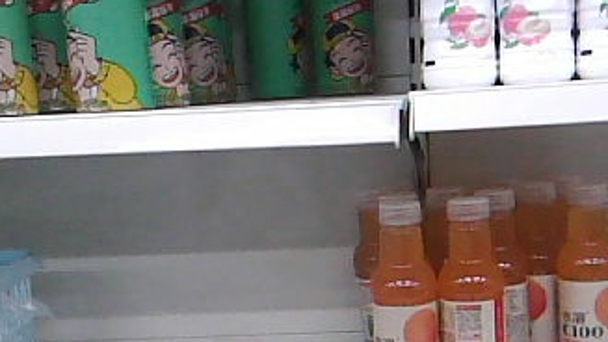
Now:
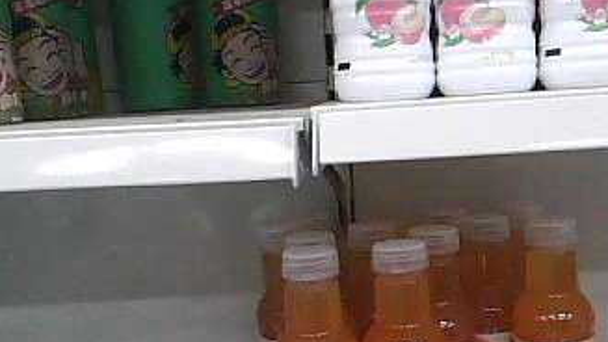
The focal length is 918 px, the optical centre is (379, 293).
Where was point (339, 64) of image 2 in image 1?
[426, 61]
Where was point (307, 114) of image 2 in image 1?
[405, 97]
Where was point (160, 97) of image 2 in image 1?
[281, 88]
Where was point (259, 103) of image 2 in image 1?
[359, 92]
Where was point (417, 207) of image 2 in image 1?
[481, 177]
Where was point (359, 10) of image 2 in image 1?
[442, 22]
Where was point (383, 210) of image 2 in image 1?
[454, 178]
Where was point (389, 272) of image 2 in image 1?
[460, 219]
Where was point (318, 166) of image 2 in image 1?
[414, 134]
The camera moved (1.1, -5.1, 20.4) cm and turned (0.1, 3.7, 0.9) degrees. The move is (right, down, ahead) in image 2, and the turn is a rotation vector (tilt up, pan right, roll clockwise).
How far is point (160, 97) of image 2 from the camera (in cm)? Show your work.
In image 1: (281, 88)
Lens distortion: small
Corrected for the turn = (281, 88) rotated by (-0.1, -3.7, -0.9) degrees = (217, 90)
Parallax in x = 217 - 160 = 57 px
Pixels from centre = 217 - 379 = -162 px
Depth = (focal length * move right - pixels from centre * move ahead) / parallax = (918 * 1.1 - (-162) * 20.4) / 57 = (1009.8 - (-3304.8)) / 57 = 4314.6 / 57 = 75.7 cm
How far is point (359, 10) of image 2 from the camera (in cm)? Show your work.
In image 1: (442, 22)
Lens distortion: small
Corrected for the turn = (442, 22) rotated by (-0.1, -3.7, -0.9) degrees = (378, 24)
Parallax in x = 378 - 359 = 19 px
Pixels from centre = 378 - 379 = -1 px
Depth = (focal length * move right - pixels from centre * move ahead) / parallax = (918 * 1.1 - (-1) * 20.4) / 19 = (1009.8 - (-20.4)) / 19 = 1030.2 / 19 = 54.2 cm
